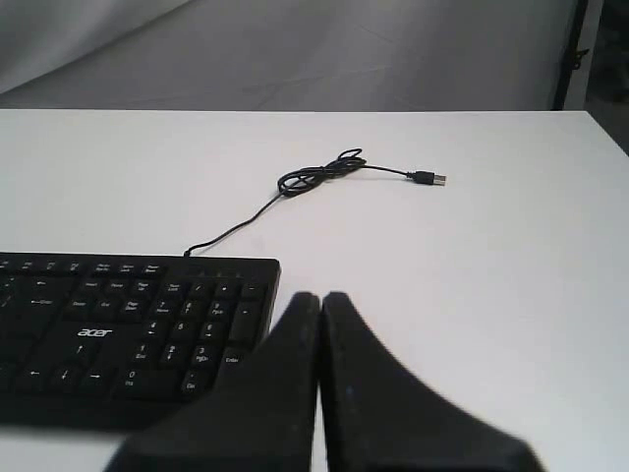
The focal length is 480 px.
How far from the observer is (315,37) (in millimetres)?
1069

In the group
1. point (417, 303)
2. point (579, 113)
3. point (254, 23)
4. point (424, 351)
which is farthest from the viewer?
point (254, 23)

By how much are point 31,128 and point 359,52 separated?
26.66 inches

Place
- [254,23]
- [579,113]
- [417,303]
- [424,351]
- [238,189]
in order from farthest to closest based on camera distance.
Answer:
[254,23]
[579,113]
[238,189]
[417,303]
[424,351]

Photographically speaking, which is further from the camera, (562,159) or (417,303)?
(562,159)

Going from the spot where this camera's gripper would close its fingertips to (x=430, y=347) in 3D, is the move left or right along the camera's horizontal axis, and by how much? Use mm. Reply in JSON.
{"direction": "right", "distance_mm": 77}

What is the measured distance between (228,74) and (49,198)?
0.71m

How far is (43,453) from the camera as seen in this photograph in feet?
0.88

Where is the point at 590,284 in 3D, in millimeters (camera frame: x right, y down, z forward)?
(210, 53, 372)

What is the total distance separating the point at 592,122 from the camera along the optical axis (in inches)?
24.23

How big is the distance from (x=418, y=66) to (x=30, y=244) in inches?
34.26

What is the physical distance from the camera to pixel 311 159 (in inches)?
21.96

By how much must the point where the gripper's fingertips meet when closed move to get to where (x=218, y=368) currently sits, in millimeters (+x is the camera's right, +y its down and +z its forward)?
(-57, 55, 161)

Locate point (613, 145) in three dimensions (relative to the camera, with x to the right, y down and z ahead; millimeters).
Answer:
(344, -81, 562)

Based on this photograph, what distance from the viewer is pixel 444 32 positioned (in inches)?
40.55

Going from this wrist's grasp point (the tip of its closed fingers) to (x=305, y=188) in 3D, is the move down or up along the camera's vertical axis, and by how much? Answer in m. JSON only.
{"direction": "up", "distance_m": 0.062}

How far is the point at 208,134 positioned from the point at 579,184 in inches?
16.92

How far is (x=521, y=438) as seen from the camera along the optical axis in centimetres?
27.3

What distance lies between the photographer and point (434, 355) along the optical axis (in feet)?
1.05

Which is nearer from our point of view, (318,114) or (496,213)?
(496,213)

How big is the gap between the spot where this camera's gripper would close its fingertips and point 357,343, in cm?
3.3

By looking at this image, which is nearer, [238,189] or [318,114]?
[238,189]

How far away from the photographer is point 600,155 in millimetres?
543

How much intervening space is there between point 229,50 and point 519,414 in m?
1.00

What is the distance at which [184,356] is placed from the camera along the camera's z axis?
11.34 inches

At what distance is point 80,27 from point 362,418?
125.1 cm

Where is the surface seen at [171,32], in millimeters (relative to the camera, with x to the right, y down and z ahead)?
(-320, -410, 1095)
